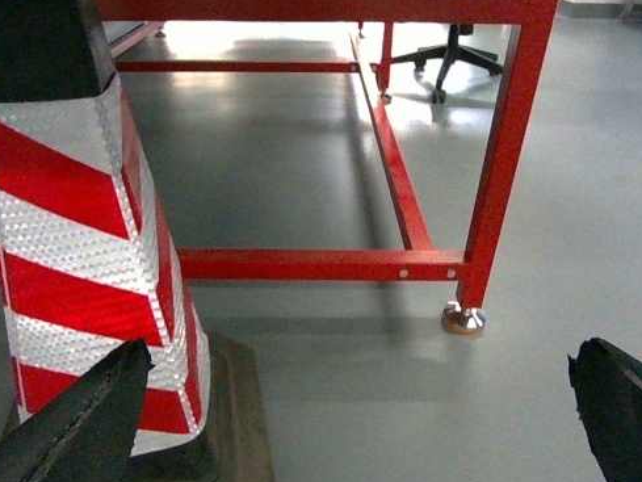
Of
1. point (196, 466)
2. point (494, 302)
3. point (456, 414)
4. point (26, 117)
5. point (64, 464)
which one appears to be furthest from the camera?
point (494, 302)

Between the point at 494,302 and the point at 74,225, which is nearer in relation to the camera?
the point at 74,225

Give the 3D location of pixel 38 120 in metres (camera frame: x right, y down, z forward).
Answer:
(-0.239, -0.103, 0.437)

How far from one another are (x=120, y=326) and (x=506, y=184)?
56.9 centimetres

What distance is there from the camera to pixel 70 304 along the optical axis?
508 mm

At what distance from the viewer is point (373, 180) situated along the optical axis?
1435 mm

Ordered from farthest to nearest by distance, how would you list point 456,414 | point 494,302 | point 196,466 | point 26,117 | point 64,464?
point 494,302 → point 456,414 → point 196,466 → point 26,117 → point 64,464

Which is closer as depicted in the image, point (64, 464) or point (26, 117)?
point (64, 464)

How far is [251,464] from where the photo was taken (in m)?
0.675

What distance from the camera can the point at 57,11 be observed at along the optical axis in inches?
16.27

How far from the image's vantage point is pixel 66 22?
0.418 meters

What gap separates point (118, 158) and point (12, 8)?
142 mm

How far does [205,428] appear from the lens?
2.126 feet

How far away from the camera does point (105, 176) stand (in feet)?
1.540

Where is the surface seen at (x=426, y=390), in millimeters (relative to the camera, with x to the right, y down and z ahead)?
(161, 231, 814)

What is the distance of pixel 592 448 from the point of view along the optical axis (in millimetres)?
96

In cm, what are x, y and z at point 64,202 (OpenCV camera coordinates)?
(-23.1, -3.5, 46.8)

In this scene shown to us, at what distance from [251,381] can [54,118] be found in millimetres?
482

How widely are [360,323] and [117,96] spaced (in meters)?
0.598

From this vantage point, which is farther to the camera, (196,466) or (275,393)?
(275,393)

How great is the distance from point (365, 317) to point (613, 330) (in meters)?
0.435

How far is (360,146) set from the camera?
1.654 m

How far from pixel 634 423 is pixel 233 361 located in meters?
0.773
